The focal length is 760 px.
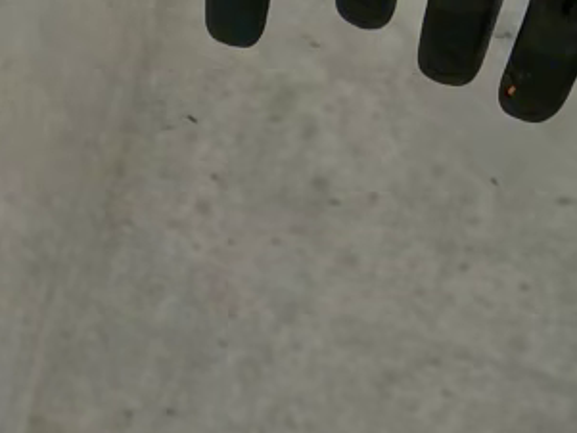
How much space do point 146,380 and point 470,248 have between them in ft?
0.999

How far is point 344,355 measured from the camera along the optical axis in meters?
0.653

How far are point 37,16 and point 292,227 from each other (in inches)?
12.03

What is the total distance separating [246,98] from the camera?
67.2 cm

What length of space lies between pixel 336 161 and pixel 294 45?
0.108m

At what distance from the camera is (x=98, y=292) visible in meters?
0.675

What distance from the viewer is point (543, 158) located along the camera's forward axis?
0.644 metres

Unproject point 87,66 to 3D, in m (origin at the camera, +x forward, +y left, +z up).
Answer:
(0.687, 0.184, 0.137)

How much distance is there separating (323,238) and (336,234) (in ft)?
0.039

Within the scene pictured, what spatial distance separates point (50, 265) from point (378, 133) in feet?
1.039

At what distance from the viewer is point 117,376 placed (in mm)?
669

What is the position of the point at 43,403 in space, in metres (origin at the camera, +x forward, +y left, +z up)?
(0.673, 0.227, -0.173)

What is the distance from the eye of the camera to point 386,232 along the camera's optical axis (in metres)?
0.654

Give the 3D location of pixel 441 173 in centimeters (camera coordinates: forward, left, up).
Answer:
(65.2, -12.7, 3.5)

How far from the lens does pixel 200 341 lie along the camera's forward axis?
0.664 metres

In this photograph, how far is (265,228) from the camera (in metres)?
0.665

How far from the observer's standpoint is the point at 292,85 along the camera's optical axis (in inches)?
26.35

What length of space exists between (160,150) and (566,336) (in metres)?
0.380
